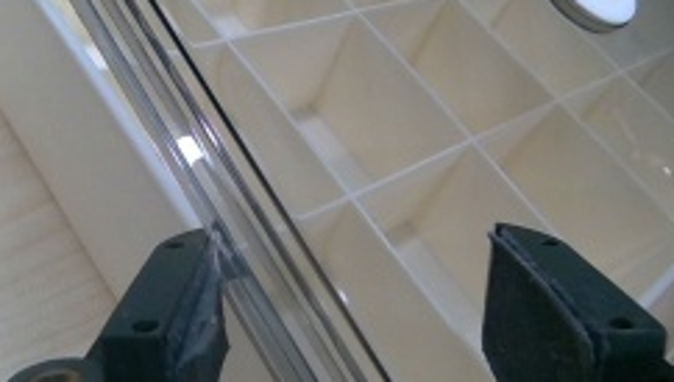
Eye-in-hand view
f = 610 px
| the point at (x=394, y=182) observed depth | 18.0 centimeters. |
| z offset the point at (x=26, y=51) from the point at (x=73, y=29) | 2.9 centimeters. |
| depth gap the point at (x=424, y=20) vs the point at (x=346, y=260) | 8.4 centimeters. |
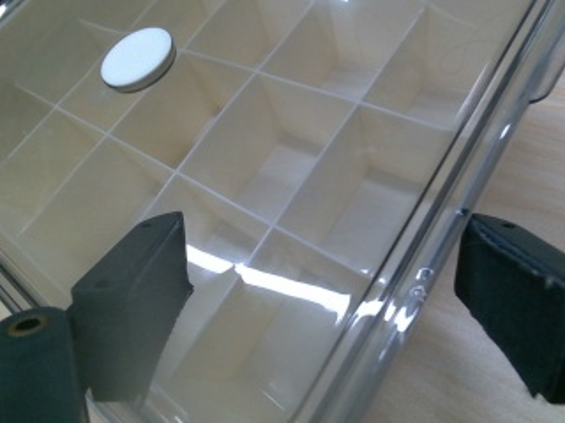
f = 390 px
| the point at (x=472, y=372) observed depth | 14.6 centimeters. |
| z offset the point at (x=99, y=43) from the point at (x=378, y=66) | 5.1 centimeters. |
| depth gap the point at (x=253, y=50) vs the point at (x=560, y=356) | 18.3 centimeters. |
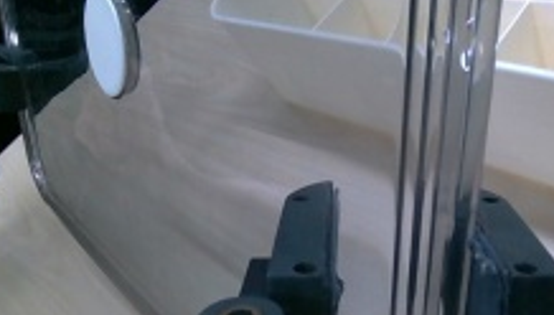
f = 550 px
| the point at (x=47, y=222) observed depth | 44.3 centimeters. |
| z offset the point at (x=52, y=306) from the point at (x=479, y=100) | 29.2 centimeters. |
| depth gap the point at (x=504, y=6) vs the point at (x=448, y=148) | 17.0 centimeters. |
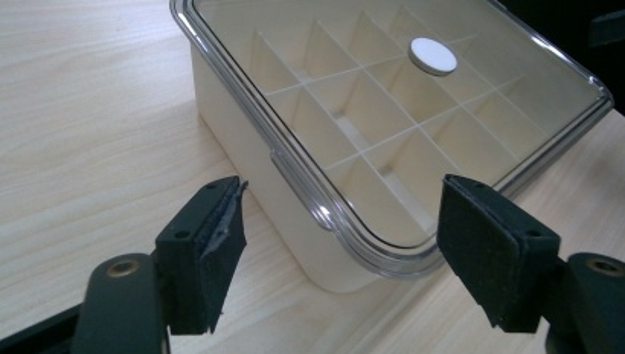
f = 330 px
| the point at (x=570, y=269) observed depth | 6.2 centimeters. |
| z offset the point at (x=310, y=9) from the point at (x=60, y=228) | 8.5 centimeters. |
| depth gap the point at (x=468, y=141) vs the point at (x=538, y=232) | 19.8 centimeters. |
